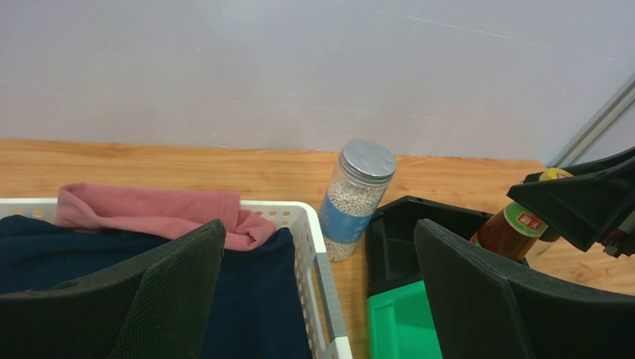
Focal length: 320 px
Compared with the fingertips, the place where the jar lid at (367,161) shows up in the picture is higher.
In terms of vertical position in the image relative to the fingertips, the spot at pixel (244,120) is further up.
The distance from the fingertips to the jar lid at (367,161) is 7.1 inches.
